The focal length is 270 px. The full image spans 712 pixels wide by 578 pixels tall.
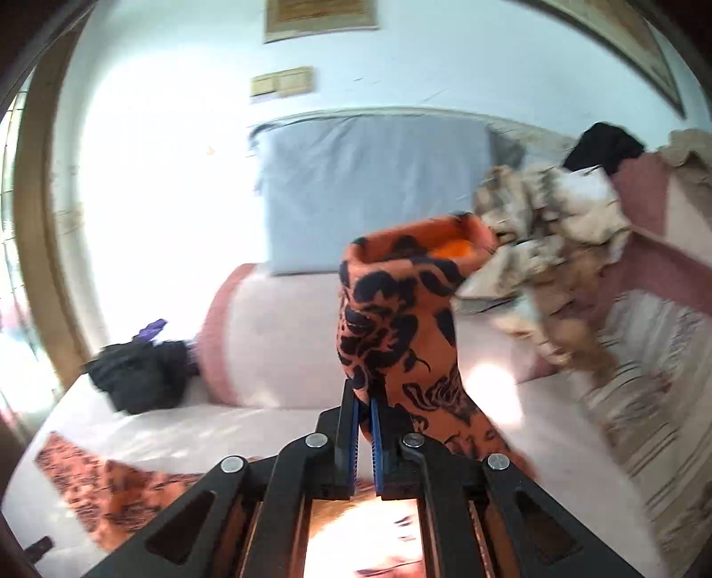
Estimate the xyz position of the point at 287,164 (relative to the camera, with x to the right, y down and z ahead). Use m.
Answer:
(-0.162, -0.327, 0.526)

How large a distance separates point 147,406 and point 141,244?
586mm

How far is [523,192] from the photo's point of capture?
0.491 meters

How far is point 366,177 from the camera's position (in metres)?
0.536

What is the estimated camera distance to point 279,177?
20.94 inches

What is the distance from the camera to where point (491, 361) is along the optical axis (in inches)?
19.36

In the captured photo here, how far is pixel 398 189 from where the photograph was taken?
543 mm

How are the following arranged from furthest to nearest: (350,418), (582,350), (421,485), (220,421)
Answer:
(220,421) > (582,350) > (350,418) > (421,485)

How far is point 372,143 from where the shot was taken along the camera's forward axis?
52.0 cm

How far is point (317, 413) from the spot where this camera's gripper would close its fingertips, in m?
0.386

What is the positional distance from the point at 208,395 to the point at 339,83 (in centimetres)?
82.5

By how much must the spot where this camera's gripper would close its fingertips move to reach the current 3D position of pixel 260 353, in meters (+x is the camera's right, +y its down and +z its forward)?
(-0.192, 0.041, 0.364)

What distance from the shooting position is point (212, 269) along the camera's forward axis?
733 millimetres

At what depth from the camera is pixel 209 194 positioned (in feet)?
2.108

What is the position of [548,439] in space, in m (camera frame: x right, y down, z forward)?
(0.310, 0.209, 0.339)

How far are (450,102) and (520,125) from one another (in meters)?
0.217

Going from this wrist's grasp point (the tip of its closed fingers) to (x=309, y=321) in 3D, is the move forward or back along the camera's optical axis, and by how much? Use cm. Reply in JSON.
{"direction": "forward", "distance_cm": 36.8}

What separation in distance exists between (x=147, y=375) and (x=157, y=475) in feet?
0.753

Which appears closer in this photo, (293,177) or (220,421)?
(220,421)

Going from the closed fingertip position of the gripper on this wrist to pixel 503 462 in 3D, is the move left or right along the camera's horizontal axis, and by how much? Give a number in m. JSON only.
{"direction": "right", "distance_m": 0.038}

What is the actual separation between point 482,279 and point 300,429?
0.405 meters

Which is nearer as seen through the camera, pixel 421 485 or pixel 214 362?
pixel 421 485

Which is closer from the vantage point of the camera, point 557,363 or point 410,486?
point 410,486

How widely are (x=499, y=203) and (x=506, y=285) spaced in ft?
0.633

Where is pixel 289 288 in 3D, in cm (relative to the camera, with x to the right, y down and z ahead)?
(-14.4, -4.9, 53.5)

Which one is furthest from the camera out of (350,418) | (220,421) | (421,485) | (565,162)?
(565,162)

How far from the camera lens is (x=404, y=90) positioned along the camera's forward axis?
1.764 ft
